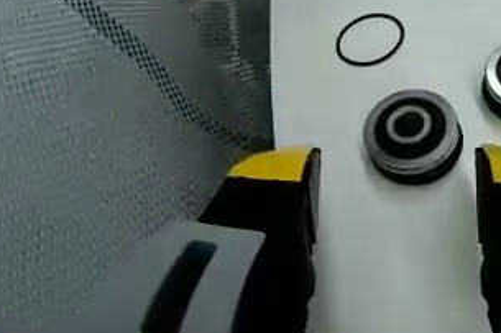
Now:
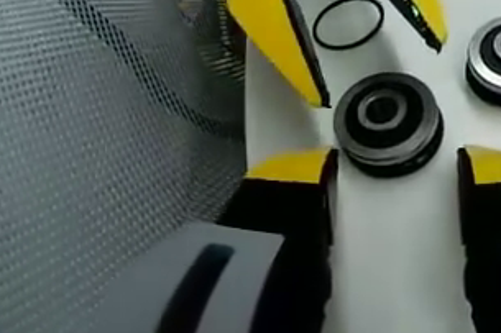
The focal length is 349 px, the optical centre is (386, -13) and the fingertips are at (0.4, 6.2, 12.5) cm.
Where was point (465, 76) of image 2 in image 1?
[482, 93]
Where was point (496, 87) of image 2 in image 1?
out of view
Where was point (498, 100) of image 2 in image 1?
out of view
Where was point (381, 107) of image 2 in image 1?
[408, 122]
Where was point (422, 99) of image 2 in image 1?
[444, 114]
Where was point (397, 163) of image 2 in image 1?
[422, 172]
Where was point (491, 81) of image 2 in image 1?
out of view
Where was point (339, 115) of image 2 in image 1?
[368, 129]
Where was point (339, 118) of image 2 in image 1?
[368, 132]
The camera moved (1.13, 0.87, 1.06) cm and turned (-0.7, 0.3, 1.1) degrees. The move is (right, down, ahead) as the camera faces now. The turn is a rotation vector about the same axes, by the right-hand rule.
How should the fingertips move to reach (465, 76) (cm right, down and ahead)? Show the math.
In image 1: (482, 93)
Lens distortion: too large to triangulate
Depth ≈ 15.0 cm
Right of the camera ≈ 3.6 cm
Down from the camera ≈ 4.0 cm
Offset = (right, down, depth) - fingertips = (3.6, 4.0, 15.0) - (0.4, 6.2, 12.5) = (3.2, -2.2, 2.5) cm
Between the fingers? no
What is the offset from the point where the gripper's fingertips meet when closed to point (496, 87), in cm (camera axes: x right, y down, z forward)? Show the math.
In image 1: out of view, so can't triangulate
Depth ≈ 13.1 cm
Right of the camera ≈ 4.4 cm
Down from the camera ≈ 4.0 cm
Offset = (right, down, depth) - fingertips = (4.4, 4.0, 13.1) - (0.4, 6.2, 12.5) = (4.0, -2.2, 0.6) cm
Between the fingers? no
